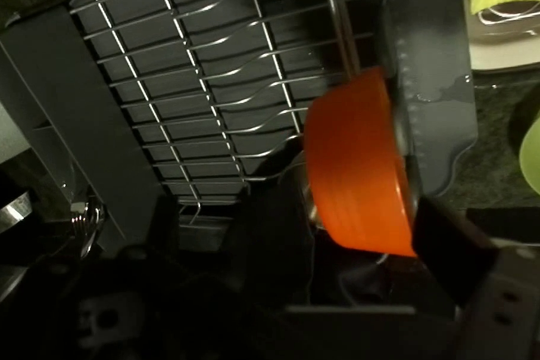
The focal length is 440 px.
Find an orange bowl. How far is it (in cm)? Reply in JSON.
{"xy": [355, 161], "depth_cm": 23.2}
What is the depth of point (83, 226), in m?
0.52
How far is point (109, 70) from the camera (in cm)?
52.4
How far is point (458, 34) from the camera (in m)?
0.34
